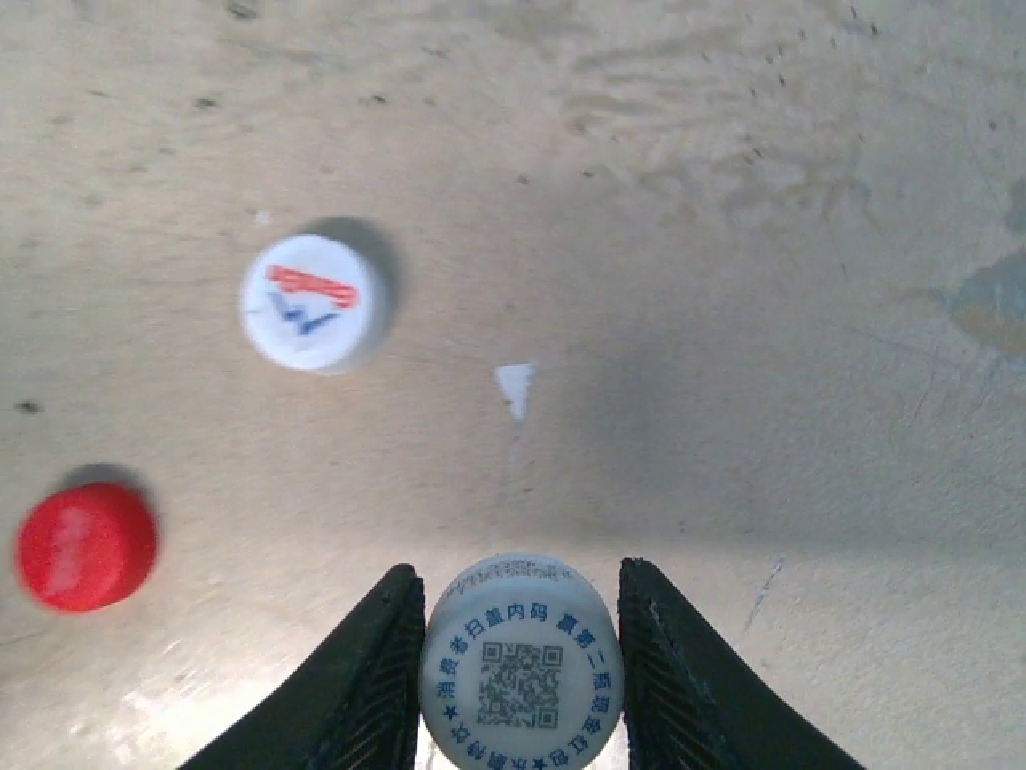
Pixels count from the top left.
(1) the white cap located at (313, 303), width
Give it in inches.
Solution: My estimate is 1.3 inches.
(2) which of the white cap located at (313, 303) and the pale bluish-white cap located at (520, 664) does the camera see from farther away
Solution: The white cap sits farther back.
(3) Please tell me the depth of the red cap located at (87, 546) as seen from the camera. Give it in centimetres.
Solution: Maybe 14.6 centimetres.
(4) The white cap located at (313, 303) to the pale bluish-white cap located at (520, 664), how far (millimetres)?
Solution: Around 92 millimetres, point to point.
